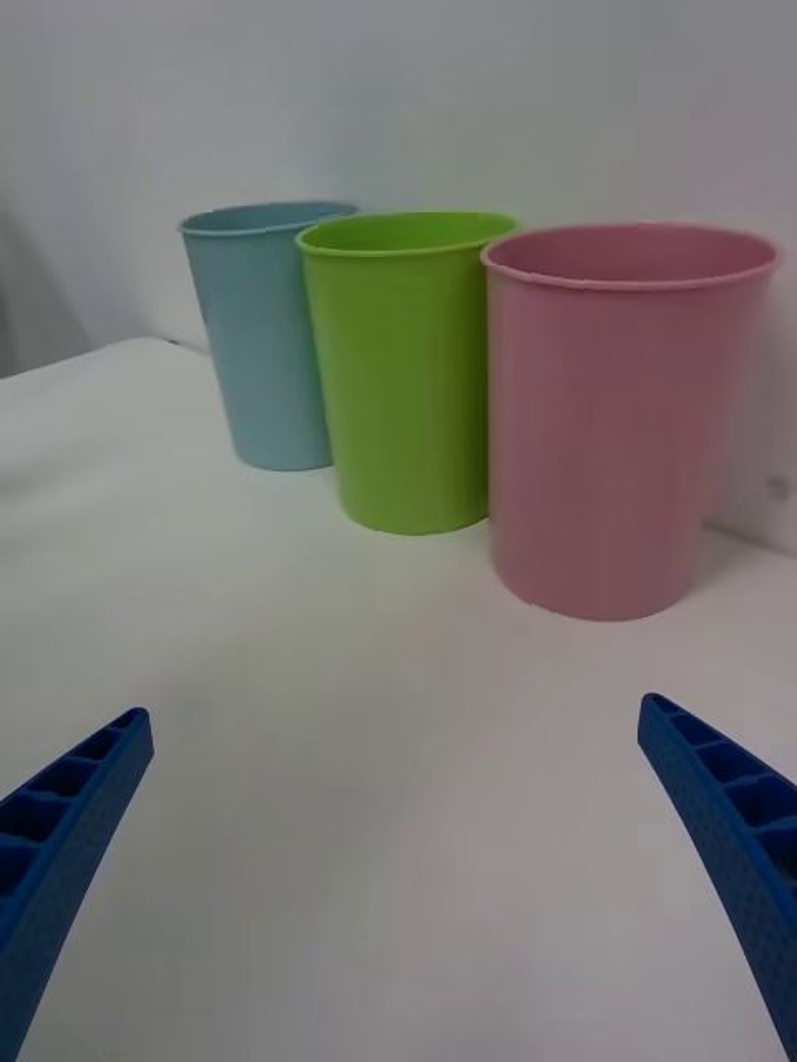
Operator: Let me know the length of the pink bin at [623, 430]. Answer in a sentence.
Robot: Measured end to end, the pink bin at [623, 430] is approximately 10.3 inches.
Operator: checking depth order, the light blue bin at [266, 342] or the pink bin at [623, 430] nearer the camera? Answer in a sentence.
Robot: In the comparison between the light blue bin at [266, 342] and the pink bin at [623, 430], the closer to the camera is the pink bin.
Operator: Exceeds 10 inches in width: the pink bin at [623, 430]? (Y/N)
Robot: N
